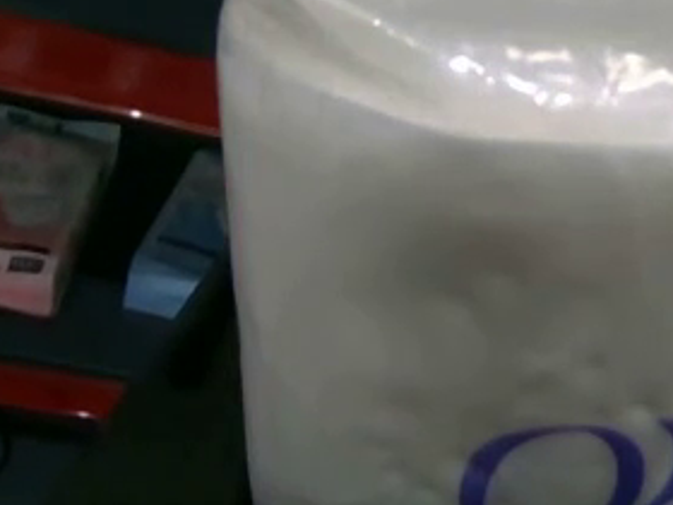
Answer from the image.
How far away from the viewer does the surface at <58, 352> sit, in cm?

around 75.4cm

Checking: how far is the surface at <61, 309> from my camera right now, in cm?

around 77.1cm

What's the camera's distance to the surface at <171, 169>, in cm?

around 85.2cm

